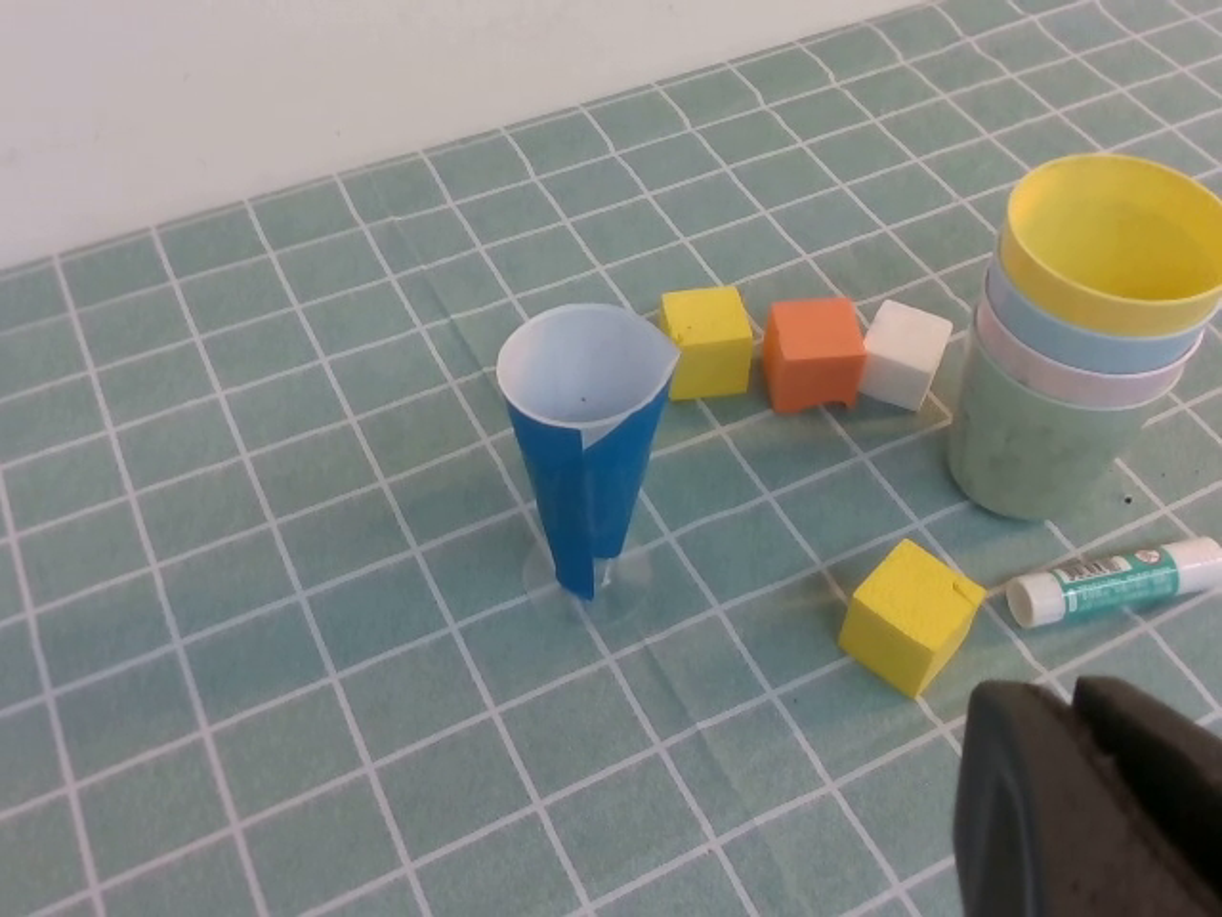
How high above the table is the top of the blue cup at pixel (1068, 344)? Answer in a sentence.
It reaches 11.7 cm.
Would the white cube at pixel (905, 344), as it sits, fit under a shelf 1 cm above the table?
nope
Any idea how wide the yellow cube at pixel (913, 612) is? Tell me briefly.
Close to 4.0 cm.
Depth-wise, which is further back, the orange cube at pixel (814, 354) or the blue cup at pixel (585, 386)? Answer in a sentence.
That's the orange cube.
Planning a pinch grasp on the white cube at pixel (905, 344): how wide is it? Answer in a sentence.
My estimate is 3.2 cm.
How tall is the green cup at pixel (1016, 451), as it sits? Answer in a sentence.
I'd say 8.1 cm.
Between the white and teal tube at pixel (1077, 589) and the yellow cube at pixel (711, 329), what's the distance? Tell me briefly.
Roughly 17.9 cm.
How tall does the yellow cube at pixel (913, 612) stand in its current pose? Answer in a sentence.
It's 3.6 cm tall.
